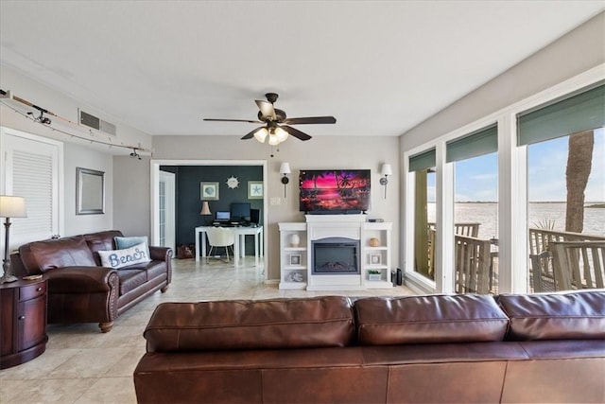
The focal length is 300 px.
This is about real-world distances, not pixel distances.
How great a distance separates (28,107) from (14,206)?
95 centimetres

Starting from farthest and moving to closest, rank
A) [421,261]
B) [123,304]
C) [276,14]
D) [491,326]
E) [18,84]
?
1. [421,261]
2. [123,304]
3. [18,84]
4. [276,14]
5. [491,326]

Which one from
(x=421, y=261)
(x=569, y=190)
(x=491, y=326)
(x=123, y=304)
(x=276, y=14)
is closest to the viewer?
(x=491, y=326)

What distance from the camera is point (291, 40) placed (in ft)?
6.81

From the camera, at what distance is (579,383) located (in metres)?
1.00

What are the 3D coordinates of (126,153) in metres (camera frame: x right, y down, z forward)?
(-2.81, -0.77, 4.71)

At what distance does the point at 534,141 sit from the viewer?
233 centimetres

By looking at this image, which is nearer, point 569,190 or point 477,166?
point 569,190

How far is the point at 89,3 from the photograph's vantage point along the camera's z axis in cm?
169

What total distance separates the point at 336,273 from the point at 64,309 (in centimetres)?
335

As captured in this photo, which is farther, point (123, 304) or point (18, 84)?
point (123, 304)

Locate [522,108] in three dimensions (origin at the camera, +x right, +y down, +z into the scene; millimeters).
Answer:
(1765, -752, 2373)

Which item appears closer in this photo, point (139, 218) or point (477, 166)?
point (477, 166)

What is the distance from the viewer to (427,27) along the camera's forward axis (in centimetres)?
193

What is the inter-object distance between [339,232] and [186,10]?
3526 millimetres

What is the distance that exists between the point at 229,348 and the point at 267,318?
165 millimetres

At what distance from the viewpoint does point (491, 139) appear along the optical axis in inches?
110

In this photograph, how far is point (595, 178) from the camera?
77.5 inches

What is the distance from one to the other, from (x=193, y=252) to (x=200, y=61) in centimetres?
545

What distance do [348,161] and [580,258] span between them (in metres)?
3.28

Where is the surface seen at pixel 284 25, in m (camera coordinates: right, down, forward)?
(-0.12, -1.14, 1.90)

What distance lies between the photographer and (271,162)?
16.2 ft

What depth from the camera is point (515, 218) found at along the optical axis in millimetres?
2520
